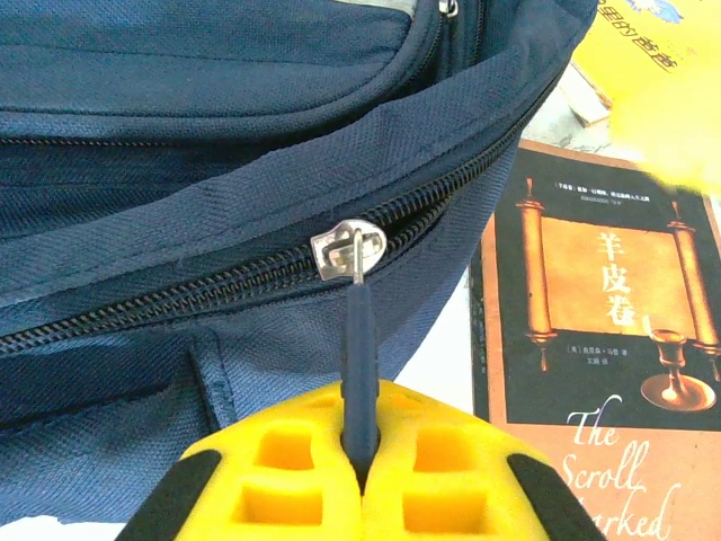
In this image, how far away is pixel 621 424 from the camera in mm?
198

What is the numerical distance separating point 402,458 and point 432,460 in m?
0.011

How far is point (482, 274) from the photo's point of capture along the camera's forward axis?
0.685 ft

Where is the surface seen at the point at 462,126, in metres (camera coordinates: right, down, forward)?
(0.028, -0.039, 0.121)

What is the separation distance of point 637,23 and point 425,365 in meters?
0.281

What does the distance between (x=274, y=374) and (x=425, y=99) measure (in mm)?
95

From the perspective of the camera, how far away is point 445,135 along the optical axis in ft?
0.391

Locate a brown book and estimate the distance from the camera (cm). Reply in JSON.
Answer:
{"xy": [608, 316], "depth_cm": 21.5}

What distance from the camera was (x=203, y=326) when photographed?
0.425 feet

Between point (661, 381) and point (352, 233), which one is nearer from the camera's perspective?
point (352, 233)

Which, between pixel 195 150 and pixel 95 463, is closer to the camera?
pixel 95 463

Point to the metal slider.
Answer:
(349, 250)

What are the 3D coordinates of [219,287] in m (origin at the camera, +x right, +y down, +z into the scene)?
(-0.037, 0.005, 0.117)

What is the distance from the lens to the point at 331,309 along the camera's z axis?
13.3 cm

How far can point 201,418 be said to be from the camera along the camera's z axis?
0.138 meters

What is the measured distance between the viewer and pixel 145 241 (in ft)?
0.346

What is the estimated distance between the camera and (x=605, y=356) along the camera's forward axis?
0.682 feet

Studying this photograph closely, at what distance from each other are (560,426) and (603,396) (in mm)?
27

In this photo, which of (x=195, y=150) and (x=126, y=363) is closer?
(x=126, y=363)
